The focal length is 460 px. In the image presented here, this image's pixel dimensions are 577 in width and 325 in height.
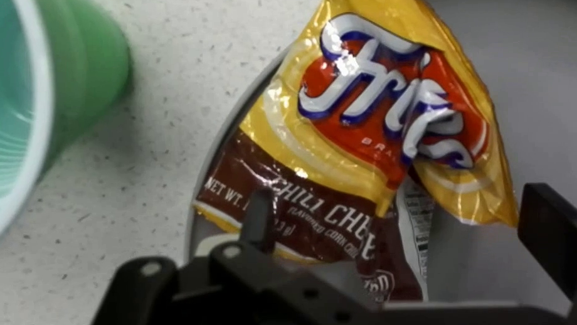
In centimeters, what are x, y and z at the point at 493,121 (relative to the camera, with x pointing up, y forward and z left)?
(1.4, 15.1, -6.9)

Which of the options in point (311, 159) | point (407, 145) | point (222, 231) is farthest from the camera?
point (222, 231)

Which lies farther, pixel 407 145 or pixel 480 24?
pixel 480 24

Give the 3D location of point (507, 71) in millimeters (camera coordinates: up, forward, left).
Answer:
(42, 207, -102)

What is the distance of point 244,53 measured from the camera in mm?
203

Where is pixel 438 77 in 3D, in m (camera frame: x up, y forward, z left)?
(0.029, 0.152, -0.051)

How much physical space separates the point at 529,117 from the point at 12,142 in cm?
22.1

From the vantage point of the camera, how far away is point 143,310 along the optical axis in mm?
93

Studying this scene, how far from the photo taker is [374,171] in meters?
0.182

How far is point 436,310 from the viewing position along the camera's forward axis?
0.298 feet

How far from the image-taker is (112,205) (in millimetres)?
215

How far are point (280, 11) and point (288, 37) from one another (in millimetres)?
11

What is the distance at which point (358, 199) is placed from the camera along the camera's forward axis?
0.614 feet

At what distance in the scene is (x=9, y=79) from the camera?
0.649 ft

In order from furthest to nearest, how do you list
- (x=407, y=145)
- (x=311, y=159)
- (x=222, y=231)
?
(x=222, y=231) → (x=311, y=159) → (x=407, y=145)

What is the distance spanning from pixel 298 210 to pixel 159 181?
0.067m

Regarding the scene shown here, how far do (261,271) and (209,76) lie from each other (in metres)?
0.123

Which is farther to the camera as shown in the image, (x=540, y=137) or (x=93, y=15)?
(x=540, y=137)

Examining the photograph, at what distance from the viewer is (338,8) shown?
17.6 centimetres

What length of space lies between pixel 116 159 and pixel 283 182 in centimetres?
7.8

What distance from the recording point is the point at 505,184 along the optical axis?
0.513 feet

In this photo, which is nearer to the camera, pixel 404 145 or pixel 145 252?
pixel 404 145

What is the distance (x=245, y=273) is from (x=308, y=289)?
18 millimetres
